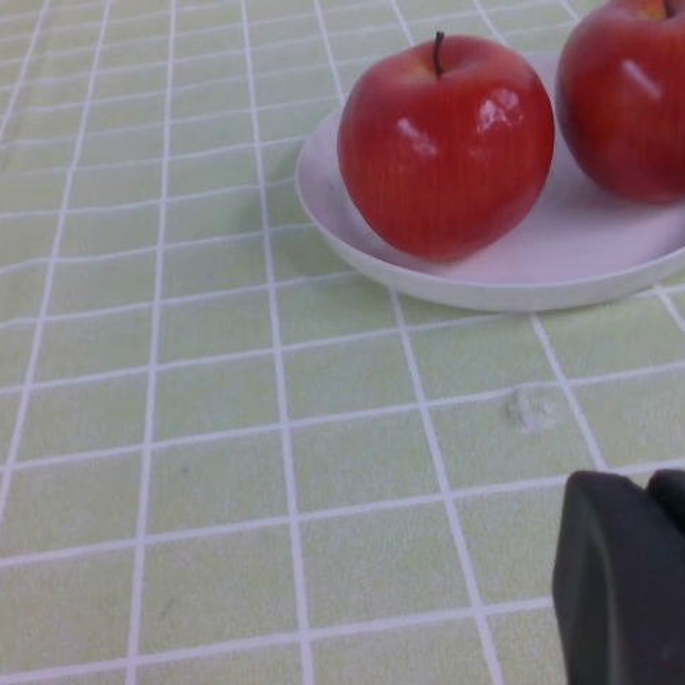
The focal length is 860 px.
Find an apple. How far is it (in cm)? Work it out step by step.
Location: (445, 134)
Opposite edges: (349, 195), (547, 96)
Size in pixels = √((547 − 349)² + (195 − 96)²) = 221 px
Physical size ≈ 7.9 cm
Distance from the camera = focal length × physical size ÷ size in pixels = 860 × 7.9 ÷ 221 = 30.7 cm
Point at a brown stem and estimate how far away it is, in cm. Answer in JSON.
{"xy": [440, 36], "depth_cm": 32.1}
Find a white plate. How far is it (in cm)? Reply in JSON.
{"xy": [588, 246], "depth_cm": 34.6}
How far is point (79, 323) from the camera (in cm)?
35.6
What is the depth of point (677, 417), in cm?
28.1
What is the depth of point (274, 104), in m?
0.47
